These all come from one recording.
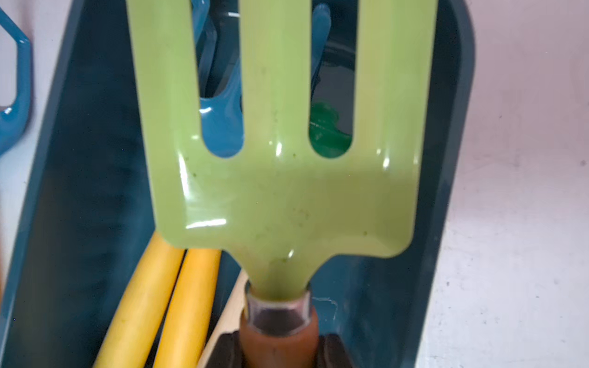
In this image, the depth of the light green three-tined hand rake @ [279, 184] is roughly 74 mm.
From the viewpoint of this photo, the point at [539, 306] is 183 mm away.
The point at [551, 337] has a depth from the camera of 183 mm.
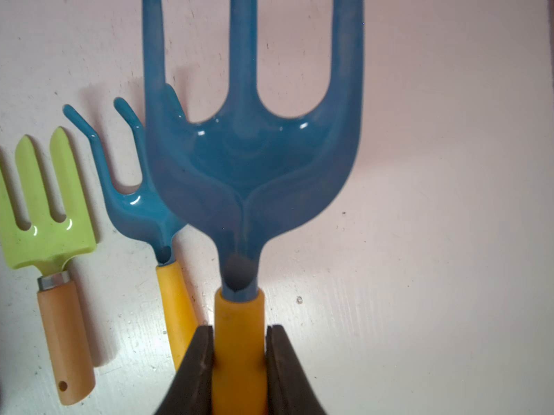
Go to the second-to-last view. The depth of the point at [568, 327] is 182 mm.
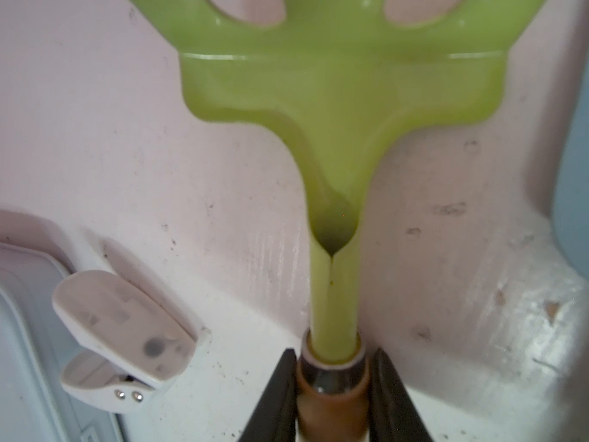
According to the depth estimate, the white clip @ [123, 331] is 127 mm from the camera.
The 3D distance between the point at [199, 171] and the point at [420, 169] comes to 73 mm.
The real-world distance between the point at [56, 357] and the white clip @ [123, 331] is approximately 56 mm.
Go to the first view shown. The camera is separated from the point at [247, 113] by 72 mm.
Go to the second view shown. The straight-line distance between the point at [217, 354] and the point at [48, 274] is 170 mm.
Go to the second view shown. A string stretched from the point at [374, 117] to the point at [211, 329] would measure 173 mm.
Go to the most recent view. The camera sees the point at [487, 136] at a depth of 62 mm.
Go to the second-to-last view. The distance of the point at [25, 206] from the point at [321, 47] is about 246 mm.
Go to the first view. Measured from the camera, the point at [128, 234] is 185 mm away.
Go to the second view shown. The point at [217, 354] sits 70 mm from the camera.
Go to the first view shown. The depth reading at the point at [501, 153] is 183 mm.
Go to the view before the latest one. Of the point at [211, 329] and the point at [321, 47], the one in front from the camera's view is the point at [211, 329].
